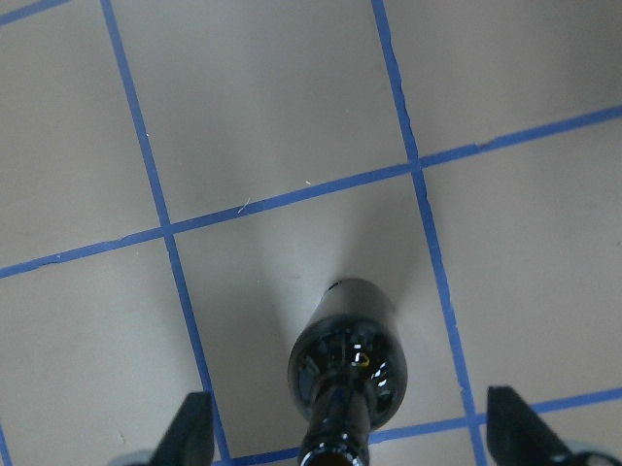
Weighing the spot at pixel 284,422 against the spot at pixel 366,415 for camera distance, the nearer is the spot at pixel 366,415.
Weighing the spot at pixel 550,93 against the spot at pixel 98,298 for camera distance, the nearer is the spot at pixel 550,93.
The distance from the camera to the spot at pixel 256,48 is 40.8 cm.
The spot at pixel 389,25 sits 39.3 cm from the camera.
The straight-line distance between the spot at pixel 284,422 and the spot at pixel 550,93 is 38.4 cm.
The z-distance from the camera to the spot at pixel 550,316 is 39.7 cm.
